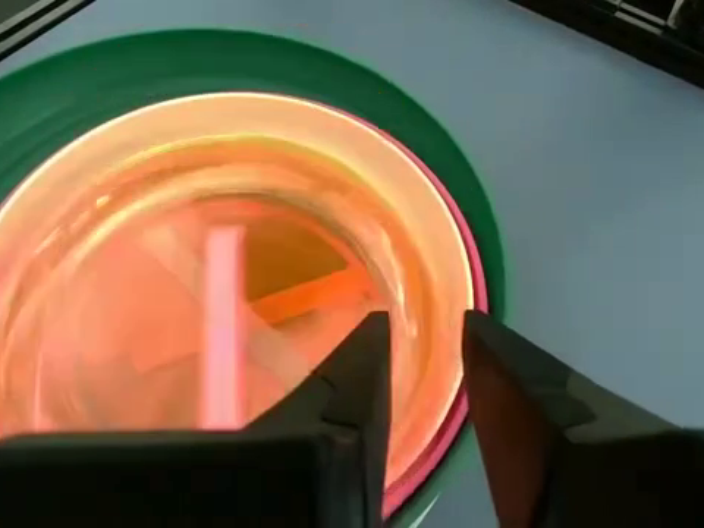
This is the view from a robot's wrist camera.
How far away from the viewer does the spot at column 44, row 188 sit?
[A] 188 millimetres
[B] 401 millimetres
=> A
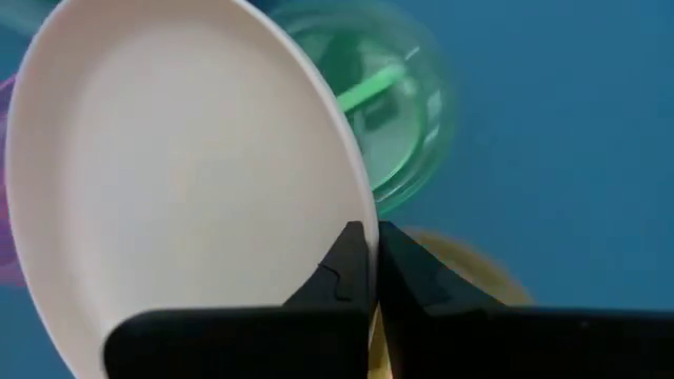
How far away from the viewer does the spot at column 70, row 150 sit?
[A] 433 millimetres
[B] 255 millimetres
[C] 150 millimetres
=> C
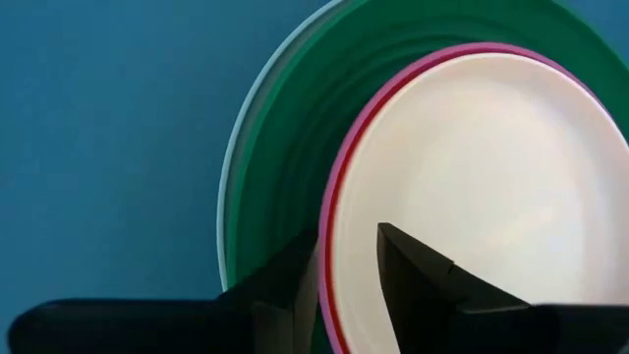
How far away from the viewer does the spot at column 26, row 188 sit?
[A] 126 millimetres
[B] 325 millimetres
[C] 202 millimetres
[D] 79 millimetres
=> A
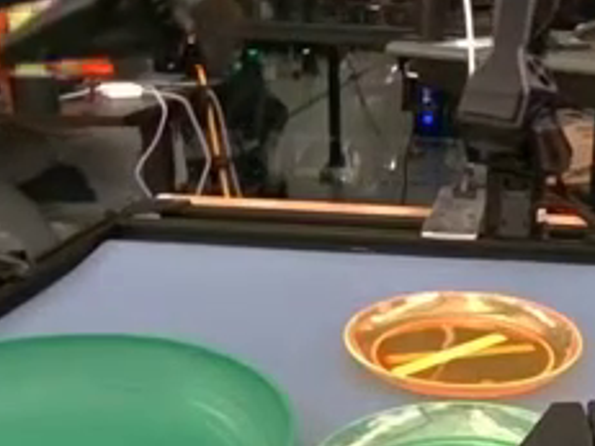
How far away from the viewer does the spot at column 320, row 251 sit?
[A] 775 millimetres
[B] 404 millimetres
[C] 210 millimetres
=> A
